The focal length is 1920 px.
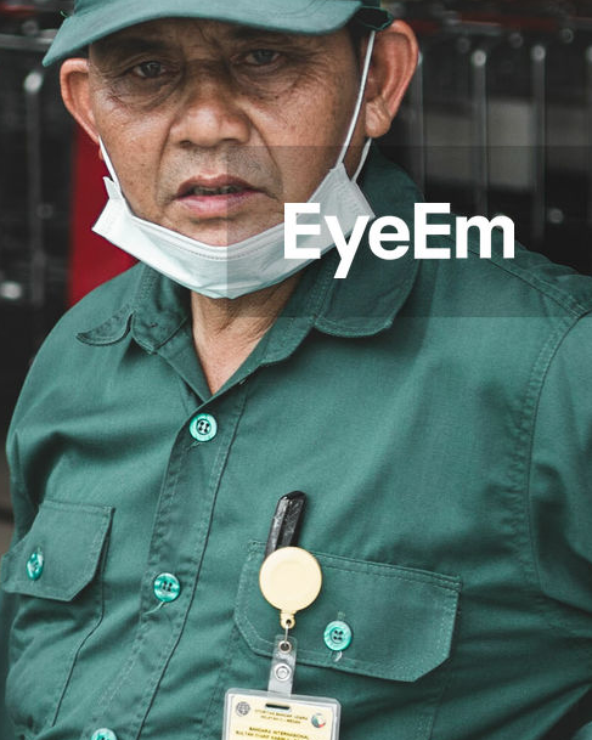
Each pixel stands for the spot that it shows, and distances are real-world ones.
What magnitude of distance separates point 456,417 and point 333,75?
296mm

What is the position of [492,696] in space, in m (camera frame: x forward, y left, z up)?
(1.42, -0.14, -0.24)

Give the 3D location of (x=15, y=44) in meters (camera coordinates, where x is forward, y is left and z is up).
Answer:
(6.66, 0.97, 1.13)

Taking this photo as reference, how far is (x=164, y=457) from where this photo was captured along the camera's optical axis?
4.92 feet

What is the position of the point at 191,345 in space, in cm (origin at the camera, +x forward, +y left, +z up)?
(154, 8, 2)

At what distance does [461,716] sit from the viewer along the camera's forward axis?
1.41 meters

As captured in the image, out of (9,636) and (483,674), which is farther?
(9,636)

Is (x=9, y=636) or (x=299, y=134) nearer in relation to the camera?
(x=299, y=134)

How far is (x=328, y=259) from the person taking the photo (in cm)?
150

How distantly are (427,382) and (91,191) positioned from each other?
13.8ft

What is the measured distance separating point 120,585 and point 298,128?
38 centimetres

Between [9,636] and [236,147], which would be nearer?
[236,147]

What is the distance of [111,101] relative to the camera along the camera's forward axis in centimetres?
150

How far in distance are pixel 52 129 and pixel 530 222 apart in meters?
1.81

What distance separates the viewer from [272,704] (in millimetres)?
1397

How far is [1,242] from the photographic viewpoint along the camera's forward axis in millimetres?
7004

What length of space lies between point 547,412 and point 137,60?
0.42m

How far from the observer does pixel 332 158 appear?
4.90 ft

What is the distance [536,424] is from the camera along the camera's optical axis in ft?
4.42

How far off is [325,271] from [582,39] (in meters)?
7.25

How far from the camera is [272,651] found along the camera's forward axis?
1.41 metres
